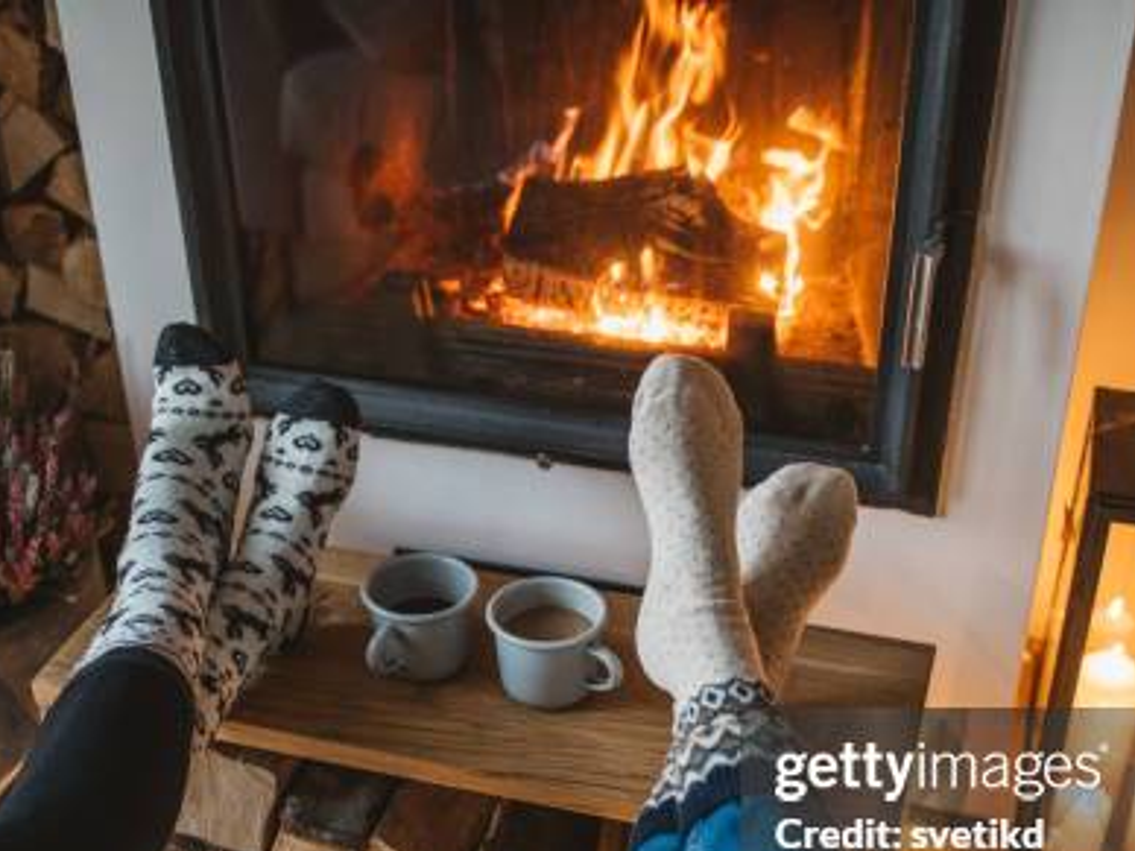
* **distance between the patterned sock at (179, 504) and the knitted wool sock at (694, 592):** 0.4 m
